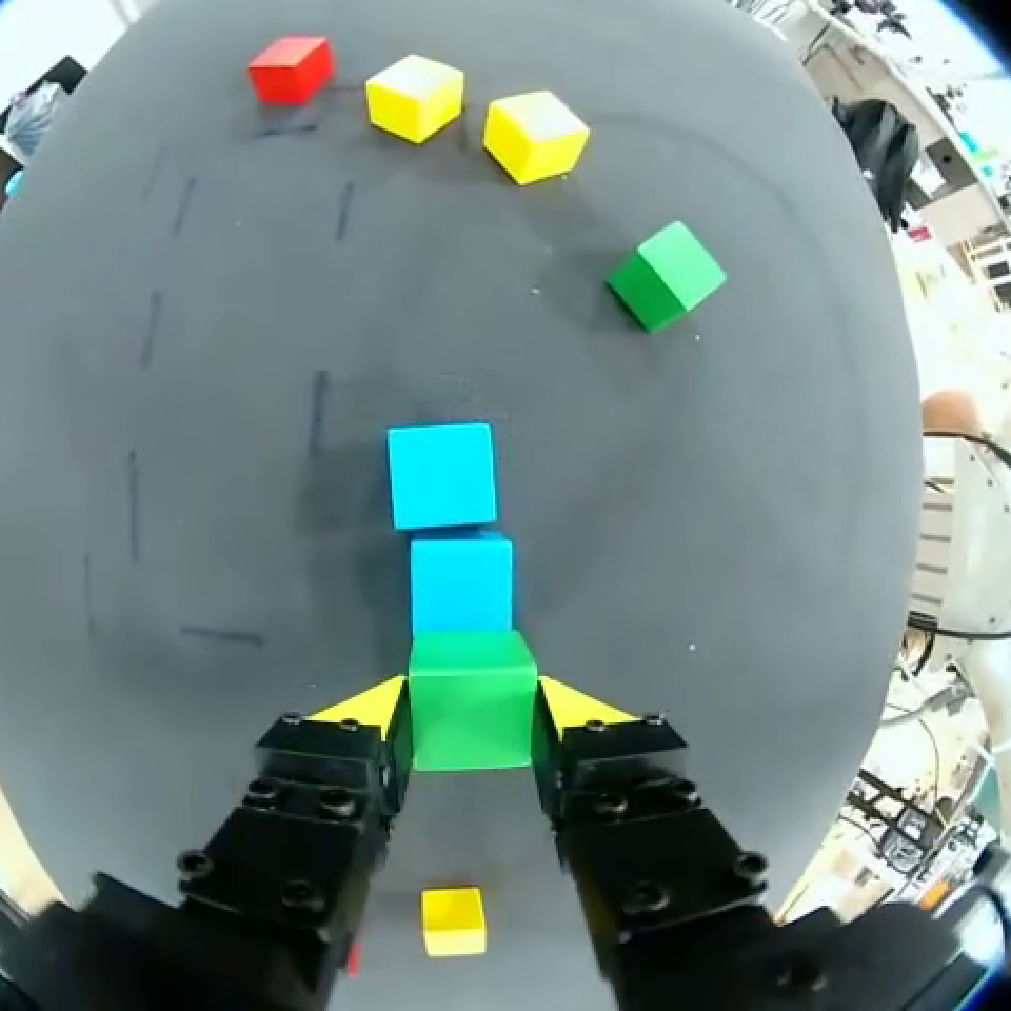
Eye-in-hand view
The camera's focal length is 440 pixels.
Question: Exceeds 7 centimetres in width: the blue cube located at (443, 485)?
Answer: no

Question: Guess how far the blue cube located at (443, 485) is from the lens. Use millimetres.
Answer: 128

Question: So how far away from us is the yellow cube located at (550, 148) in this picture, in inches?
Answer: 5.1

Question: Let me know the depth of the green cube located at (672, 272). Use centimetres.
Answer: 13.1

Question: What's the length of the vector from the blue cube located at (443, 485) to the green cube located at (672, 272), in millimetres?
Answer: 113

